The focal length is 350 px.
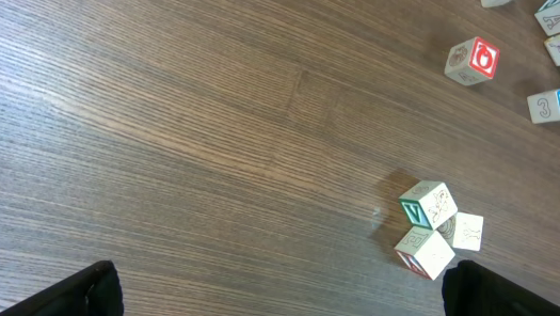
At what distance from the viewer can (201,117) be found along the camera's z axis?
0.26 meters

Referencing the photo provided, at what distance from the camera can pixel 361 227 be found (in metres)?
0.30

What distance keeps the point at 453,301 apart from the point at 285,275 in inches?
7.59

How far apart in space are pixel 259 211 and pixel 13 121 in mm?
177

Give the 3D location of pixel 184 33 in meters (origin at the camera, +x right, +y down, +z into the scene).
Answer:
(-0.072, -0.093, 0.260)

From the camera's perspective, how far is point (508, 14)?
354 millimetres

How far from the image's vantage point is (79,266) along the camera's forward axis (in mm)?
235

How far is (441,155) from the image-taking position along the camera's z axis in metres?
0.32

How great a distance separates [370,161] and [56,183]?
0.24 metres

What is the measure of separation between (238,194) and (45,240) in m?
0.13

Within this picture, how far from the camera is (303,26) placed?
0.29 meters

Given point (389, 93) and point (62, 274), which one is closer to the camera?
point (62, 274)

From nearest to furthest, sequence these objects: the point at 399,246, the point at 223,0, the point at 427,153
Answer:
1. the point at 223,0
2. the point at 399,246
3. the point at 427,153

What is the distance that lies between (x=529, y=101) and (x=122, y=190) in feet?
1.31

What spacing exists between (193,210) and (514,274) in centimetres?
32.5

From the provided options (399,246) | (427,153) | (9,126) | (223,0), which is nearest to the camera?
(9,126)

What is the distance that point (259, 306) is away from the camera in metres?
0.27

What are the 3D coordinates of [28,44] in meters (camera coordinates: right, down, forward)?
(-0.167, -0.075, 0.231)

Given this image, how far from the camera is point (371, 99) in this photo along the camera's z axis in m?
0.30

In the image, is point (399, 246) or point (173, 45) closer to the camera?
point (173, 45)

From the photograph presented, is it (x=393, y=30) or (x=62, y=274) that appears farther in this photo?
(x=393, y=30)

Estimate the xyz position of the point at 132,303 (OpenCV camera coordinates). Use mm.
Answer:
(-103, 102, 243)

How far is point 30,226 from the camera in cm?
22.8
